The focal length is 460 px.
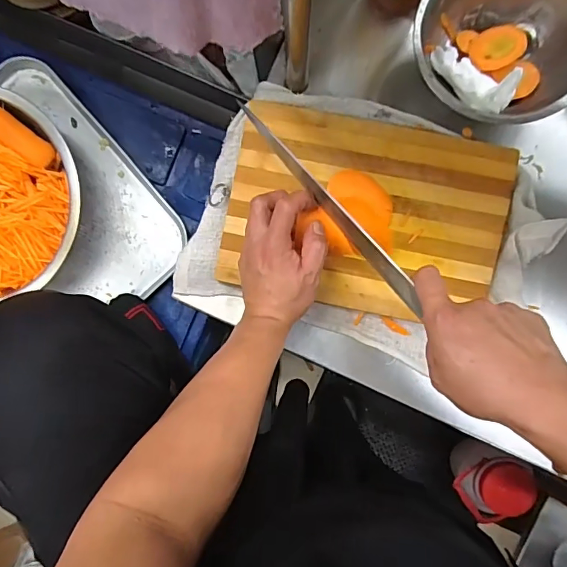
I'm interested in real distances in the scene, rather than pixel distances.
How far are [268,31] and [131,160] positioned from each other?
41.4cm

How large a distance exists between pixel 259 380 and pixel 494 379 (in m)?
0.188

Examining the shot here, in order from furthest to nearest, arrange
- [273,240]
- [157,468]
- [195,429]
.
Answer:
[273,240]
[195,429]
[157,468]

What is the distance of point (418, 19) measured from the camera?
0.493 m

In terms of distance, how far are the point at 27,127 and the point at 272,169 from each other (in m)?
0.481

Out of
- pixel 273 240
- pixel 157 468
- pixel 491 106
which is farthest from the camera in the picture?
pixel 491 106

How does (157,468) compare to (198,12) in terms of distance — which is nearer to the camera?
(157,468)

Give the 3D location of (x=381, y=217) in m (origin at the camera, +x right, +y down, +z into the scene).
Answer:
(0.102, -0.067, 0.504)

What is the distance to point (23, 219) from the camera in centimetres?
73.2

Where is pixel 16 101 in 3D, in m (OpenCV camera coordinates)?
(-0.411, -0.277, 0.712)

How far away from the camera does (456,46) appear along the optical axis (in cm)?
54.8

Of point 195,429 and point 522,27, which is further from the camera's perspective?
point 522,27

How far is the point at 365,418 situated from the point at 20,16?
3.969 feet

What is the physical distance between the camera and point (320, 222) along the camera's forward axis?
1.493 ft

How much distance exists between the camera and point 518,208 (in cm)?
52.8

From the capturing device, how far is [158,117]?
0.818 metres

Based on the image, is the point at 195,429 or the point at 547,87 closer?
the point at 195,429

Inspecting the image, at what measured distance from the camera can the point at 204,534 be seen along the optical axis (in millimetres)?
314

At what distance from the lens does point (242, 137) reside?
535 mm

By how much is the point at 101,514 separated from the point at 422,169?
45.4 cm

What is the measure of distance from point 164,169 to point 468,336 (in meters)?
0.638

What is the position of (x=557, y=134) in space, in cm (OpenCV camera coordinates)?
(30.1, -16.0, 55.1)

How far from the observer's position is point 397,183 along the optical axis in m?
0.524
